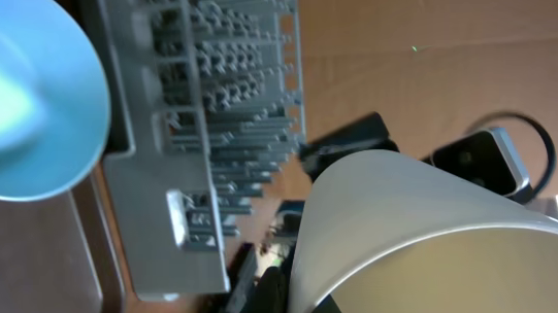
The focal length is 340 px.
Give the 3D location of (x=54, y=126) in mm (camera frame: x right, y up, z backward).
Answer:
(-156, 21, -236)

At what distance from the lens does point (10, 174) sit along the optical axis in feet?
0.67

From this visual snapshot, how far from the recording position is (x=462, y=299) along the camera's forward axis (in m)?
0.10

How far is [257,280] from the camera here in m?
0.68

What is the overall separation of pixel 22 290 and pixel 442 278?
0.862ft

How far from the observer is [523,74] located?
2.545 feet

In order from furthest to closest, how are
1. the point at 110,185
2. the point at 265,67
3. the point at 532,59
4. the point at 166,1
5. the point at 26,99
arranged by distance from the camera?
the point at 532,59 > the point at 265,67 > the point at 110,185 > the point at 166,1 > the point at 26,99

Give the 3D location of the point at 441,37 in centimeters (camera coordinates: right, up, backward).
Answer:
(38.5, 28.1, -78.4)

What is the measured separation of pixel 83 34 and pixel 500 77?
0.88m

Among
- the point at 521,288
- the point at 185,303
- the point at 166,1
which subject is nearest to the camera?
the point at 521,288

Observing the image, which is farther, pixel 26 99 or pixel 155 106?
pixel 155 106

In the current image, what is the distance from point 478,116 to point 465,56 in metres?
0.15

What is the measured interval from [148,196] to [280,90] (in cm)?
46.3

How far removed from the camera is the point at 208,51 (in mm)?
481

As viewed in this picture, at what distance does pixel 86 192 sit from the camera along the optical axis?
0.919 ft

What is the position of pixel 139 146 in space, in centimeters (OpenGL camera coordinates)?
(-12.0, 0.8, -29.3)

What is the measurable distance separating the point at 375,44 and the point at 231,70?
0.42 metres

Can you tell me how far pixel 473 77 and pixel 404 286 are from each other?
0.84 metres

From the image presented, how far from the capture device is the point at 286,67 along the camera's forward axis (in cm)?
70.6

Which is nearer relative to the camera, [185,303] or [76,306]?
[76,306]

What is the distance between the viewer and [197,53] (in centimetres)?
45.6

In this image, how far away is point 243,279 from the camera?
23.33 inches
